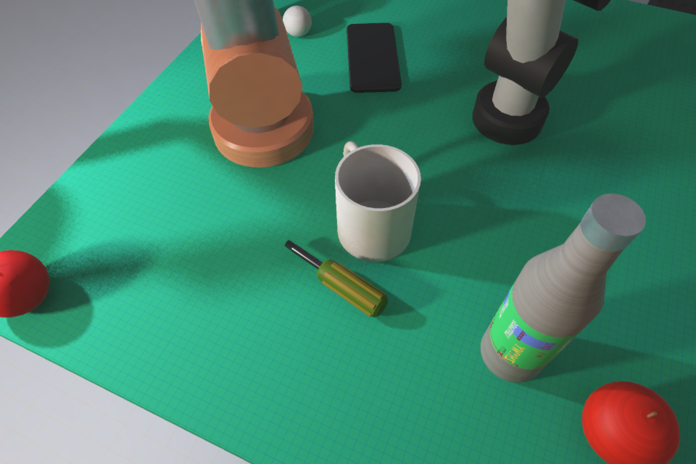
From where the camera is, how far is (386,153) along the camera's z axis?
50.7 centimetres

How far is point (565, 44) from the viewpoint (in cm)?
51.9

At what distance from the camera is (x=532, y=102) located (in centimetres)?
59.3

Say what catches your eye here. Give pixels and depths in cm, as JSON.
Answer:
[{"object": "bottle", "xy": [560, 291], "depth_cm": 33.5}, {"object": "phone", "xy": [373, 58], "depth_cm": 71.0}]

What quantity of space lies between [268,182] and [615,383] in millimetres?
413

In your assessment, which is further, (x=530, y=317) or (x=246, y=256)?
(x=246, y=256)

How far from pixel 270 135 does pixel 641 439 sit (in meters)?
0.471

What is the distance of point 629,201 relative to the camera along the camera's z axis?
292mm

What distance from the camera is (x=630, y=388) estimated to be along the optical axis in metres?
0.402

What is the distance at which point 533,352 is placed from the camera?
399 mm

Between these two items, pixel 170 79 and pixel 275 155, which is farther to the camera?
pixel 170 79

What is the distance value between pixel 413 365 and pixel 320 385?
9.1cm

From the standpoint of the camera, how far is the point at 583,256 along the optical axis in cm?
30.7

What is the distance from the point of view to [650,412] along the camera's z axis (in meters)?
0.385

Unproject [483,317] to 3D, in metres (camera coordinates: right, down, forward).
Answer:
(0.136, 0.087, 0.500)

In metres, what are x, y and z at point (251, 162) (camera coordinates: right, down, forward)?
(-0.116, -0.084, 0.598)

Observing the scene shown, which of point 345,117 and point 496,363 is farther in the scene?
point 345,117

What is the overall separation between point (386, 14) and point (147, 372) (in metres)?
0.621
